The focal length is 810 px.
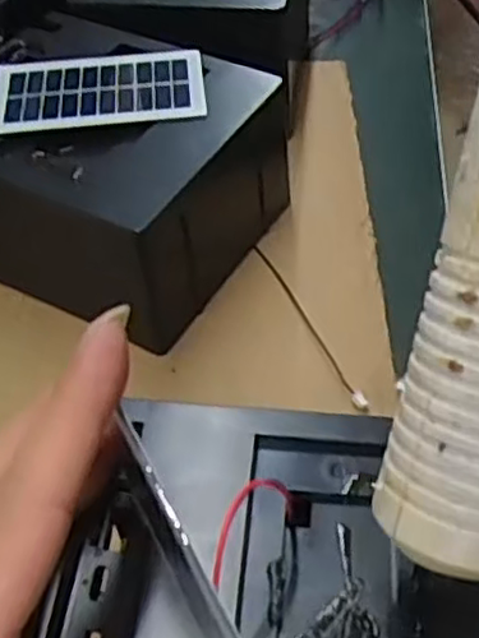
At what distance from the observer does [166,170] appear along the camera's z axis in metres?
0.330

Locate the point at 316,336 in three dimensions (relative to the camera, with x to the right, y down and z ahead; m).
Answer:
(0.034, 0.008, 0.361)

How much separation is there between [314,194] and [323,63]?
0.132 metres

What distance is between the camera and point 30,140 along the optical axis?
34.7cm

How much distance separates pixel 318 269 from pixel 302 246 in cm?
1.7

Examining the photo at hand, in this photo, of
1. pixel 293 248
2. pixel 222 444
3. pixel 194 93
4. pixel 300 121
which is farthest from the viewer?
pixel 300 121

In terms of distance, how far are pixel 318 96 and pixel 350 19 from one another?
10.8 cm

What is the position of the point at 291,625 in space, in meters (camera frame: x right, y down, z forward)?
(0.014, 0.082, 0.218)

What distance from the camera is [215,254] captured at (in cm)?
39.3

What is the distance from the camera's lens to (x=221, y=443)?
0.245m

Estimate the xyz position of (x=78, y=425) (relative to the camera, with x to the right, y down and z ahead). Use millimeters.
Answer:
(-35, 23, 178)

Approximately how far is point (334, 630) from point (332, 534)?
27 mm

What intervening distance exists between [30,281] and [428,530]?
0.257 m

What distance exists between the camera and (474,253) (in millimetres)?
166

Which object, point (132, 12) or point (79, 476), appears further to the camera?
point (132, 12)

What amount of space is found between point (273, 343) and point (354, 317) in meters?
0.041

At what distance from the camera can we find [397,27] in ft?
1.835

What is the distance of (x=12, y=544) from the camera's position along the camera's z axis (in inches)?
6.44

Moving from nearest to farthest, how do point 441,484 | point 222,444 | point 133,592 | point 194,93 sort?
point 441,484
point 133,592
point 222,444
point 194,93

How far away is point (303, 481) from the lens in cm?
24.1

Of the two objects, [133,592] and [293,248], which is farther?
[293,248]

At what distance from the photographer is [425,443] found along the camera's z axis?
17.6 centimetres

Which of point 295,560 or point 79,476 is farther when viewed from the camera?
point 295,560
